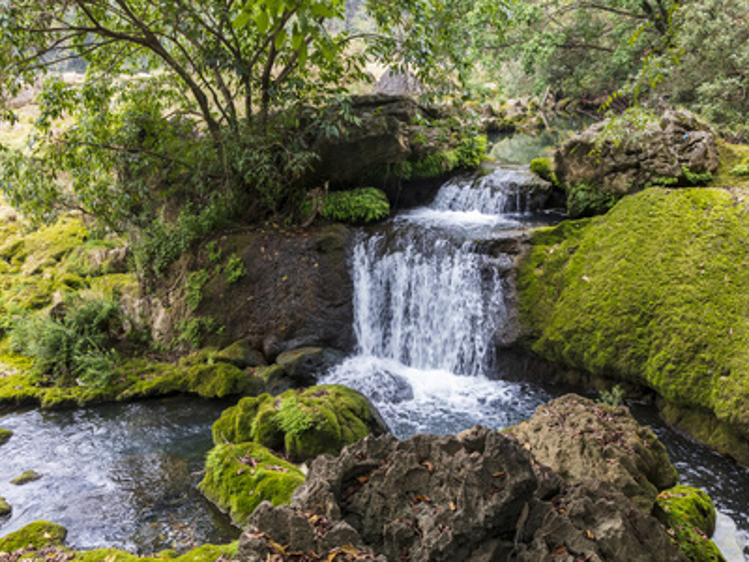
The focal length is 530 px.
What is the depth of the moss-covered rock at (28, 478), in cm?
661.7
